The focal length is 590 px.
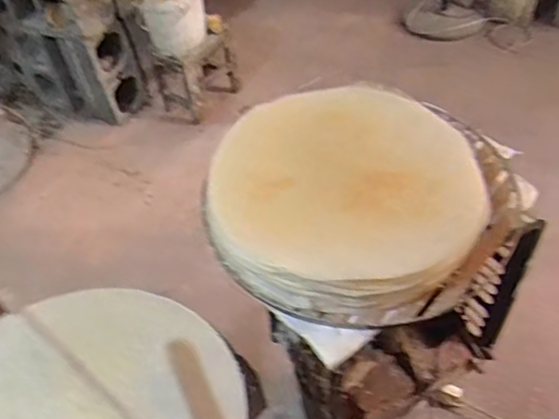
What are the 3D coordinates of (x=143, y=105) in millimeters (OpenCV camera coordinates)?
(-626, -478, 2728)

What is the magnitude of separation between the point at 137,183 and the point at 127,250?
0.387m

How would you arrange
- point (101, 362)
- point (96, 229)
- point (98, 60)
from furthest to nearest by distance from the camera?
point (98, 60) > point (96, 229) > point (101, 362)

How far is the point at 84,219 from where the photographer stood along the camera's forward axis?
2206mm

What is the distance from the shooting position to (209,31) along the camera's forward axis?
2.405 m

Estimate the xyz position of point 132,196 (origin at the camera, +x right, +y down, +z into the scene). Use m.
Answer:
(-0.564, -0.051, 2.284)

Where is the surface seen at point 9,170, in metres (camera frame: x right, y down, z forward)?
(-1.093, -0.160, 2.402)

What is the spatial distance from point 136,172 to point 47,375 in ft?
5.961

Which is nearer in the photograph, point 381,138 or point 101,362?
point 101,362

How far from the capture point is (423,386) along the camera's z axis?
114.1 cm

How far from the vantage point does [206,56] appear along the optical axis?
2.487 meters

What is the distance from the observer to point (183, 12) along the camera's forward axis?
7.365 ft

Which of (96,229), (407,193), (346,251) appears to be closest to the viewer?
(346,251)

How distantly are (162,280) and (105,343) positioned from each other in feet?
4.344

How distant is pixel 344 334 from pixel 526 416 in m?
1.017

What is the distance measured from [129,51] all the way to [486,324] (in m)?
1.908

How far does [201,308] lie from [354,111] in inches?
44.96

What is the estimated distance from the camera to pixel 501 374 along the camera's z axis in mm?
1613

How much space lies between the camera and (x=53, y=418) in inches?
25.42

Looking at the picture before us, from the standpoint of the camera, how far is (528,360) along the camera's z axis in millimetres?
1684

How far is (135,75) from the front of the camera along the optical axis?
258.1 centimetres

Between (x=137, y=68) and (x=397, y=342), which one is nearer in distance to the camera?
(x=397, y=342)

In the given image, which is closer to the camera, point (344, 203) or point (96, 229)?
point (344, 203)
